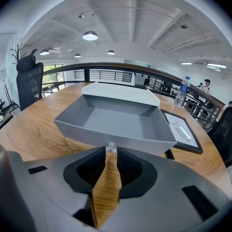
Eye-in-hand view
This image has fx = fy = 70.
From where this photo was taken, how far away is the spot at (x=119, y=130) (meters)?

0.152 m

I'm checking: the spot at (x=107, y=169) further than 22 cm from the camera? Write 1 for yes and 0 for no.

0

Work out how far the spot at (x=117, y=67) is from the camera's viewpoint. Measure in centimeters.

64.6 cm

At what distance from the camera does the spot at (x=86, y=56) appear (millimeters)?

4817 mm

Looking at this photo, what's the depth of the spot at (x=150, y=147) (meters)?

0.106 m

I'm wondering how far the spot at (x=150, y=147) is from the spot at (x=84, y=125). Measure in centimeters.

14.2 cm

